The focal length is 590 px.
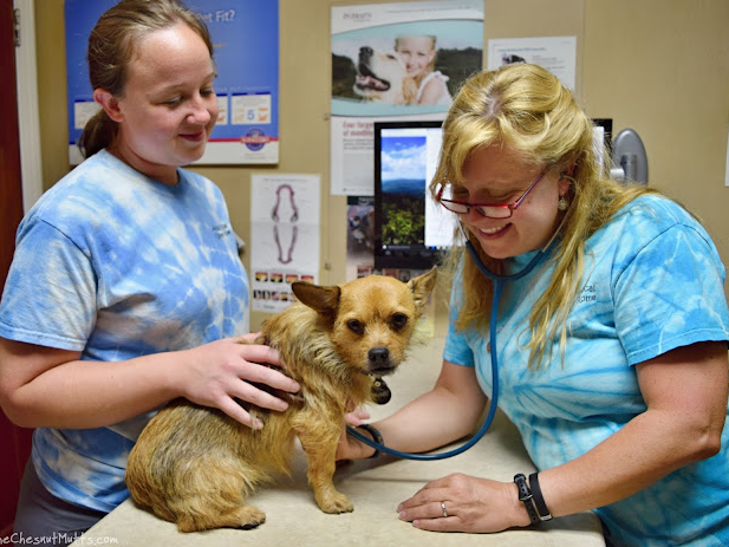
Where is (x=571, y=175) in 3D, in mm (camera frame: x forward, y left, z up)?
(1100, -386, 183)

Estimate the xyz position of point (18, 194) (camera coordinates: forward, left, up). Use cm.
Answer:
(229, 135, 31)

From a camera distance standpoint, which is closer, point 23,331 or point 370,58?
point 23,331

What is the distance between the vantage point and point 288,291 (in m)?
2.18

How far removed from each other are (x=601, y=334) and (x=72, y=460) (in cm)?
104

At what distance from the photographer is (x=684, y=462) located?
0.99 metres

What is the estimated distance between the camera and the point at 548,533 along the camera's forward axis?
104cm

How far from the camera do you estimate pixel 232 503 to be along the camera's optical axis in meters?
1.04

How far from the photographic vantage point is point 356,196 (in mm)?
2090

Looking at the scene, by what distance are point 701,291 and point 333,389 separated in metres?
0.65

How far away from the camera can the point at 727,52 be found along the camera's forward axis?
1.77 meters

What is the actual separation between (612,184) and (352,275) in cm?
112

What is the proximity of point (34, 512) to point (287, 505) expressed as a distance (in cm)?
53

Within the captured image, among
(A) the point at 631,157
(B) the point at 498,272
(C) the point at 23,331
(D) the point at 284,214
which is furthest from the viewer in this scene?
(D) the point at 284,214

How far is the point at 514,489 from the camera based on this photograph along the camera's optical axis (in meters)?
1.06

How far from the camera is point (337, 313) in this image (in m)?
1.06

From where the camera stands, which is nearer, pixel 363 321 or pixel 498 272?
pixel 363 321

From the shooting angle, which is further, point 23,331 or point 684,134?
point 684,134

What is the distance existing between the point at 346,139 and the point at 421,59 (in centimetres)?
37

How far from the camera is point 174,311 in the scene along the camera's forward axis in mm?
1161

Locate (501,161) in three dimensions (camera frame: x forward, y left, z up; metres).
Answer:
(1.03, -0.24, 0.20)

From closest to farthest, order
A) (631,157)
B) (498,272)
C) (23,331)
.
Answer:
(23,331), (498,272), (631,157)

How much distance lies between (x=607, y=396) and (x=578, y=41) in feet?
4.20
